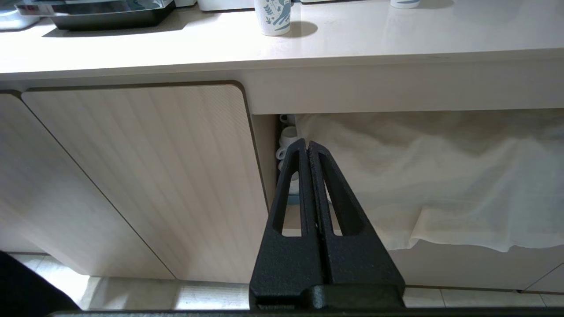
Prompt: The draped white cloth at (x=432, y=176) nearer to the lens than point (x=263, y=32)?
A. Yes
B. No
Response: B.

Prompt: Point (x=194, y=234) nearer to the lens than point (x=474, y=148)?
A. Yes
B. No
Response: B.

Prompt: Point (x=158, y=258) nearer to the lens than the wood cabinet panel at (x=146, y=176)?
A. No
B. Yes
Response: A.

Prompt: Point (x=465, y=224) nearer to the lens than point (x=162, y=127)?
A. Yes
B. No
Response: B.

